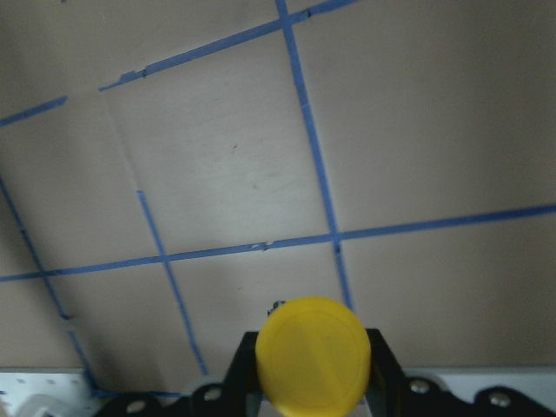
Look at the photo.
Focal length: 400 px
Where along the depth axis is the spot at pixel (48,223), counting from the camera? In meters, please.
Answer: I'd say 0.500 m.
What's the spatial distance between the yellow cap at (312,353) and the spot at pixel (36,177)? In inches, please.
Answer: My estimate is 18.7 in.
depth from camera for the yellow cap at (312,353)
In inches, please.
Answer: Estimated at 5.4 in.
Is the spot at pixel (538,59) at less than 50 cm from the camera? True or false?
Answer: true
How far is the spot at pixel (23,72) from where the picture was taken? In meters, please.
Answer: 0.466 m, roughly.
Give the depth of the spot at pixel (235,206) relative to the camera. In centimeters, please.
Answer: 45.5 cm or so.
